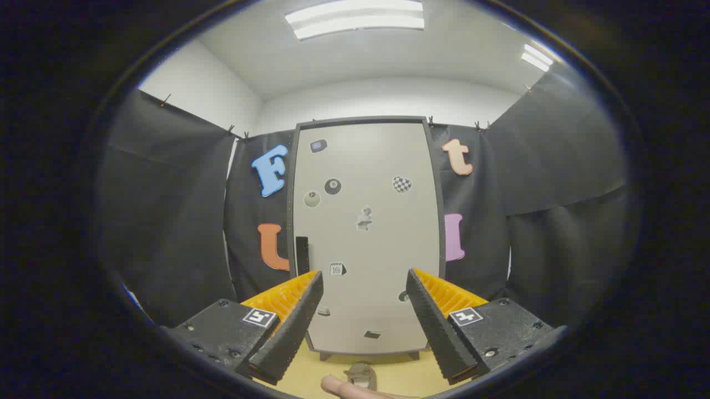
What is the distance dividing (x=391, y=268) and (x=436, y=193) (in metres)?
0.23

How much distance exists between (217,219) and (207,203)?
0.438 feet

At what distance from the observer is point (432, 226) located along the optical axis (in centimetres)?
38.9

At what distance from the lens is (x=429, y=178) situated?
0.41m

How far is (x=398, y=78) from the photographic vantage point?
185.8 cm

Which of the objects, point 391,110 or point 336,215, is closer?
point 336,215

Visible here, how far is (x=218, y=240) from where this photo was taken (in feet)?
2.69

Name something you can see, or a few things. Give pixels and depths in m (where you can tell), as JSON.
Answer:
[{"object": "pale yellow floor", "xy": [399, 377]}, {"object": "dark vertical handle", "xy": [302, 254], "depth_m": 0.407}, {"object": "shoe cabinet", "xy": [366, 233], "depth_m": 0.406}]

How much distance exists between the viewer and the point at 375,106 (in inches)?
70.85

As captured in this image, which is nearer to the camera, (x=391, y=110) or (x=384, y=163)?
(x=384, y=163)

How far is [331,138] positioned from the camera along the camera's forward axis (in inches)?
18.56

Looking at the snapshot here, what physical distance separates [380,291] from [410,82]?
2.65 meters

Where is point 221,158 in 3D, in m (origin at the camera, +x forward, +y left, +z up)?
(0.919, 0.970, 0.349)

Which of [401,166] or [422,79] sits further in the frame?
[422,79]

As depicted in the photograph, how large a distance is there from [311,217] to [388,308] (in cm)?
32.7

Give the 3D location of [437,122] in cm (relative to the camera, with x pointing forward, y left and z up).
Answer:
(106.0, -55.1, 64.9)

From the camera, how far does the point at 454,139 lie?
0.97 meters

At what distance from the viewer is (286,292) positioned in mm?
102
